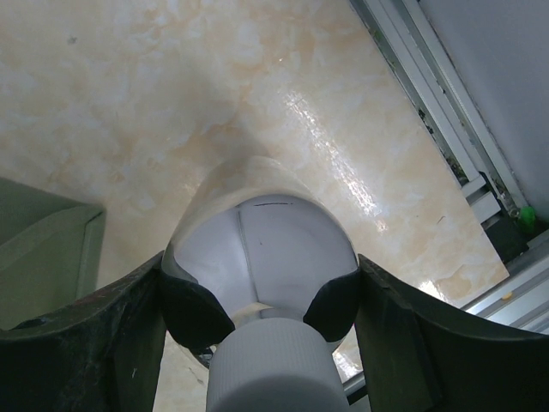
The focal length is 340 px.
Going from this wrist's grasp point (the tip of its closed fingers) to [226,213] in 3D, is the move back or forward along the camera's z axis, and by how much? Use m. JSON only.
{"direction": "back", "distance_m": 0.032}

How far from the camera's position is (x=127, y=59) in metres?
0.234

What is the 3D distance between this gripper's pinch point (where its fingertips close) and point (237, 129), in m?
0.131

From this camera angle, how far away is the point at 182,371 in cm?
30.2

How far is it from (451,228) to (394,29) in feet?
0.544

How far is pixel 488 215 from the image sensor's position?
298 mm

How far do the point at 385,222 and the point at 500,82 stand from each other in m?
0.136

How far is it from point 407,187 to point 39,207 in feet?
0.946

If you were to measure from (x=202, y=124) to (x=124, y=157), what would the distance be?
0.063 meters

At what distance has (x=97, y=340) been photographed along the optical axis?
0.074m

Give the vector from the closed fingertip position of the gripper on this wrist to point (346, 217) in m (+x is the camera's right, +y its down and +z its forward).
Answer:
(0.062, -0.013, 0.124)

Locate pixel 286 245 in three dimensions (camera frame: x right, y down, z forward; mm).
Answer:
(4, 13, 115)

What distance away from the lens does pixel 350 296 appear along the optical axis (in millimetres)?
119

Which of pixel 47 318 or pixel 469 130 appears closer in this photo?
pixel 47 318

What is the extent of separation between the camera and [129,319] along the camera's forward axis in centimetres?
9.1

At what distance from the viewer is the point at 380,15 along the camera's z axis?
0.821ft

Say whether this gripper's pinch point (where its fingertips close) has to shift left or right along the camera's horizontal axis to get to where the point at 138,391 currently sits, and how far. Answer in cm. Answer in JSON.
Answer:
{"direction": "left", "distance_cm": 3.6}

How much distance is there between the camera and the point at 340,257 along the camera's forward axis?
11.8cm

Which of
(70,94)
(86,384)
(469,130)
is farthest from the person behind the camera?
(469,130)

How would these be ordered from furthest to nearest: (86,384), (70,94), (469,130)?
(469,130), (70,94), (86,384)

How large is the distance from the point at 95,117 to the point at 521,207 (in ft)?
1.275

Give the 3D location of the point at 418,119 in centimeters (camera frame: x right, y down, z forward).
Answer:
(11.1, -6.8, 25.7)

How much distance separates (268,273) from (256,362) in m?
0.033

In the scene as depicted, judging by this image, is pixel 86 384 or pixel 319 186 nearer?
pixel 86 384

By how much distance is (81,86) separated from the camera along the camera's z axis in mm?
236

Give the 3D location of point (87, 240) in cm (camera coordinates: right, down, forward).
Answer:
(-14.4, 2.5, 25.8)

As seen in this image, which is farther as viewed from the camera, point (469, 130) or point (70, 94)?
point (469, 130)
